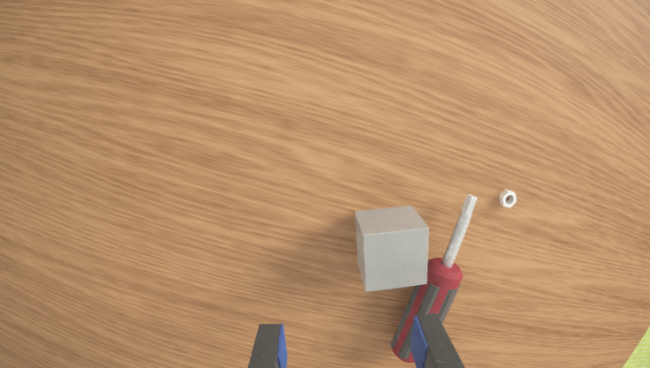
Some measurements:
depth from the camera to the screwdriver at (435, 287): 7.9 inches.
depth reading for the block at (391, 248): 7.2 inches.
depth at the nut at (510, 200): 8.4 inches.
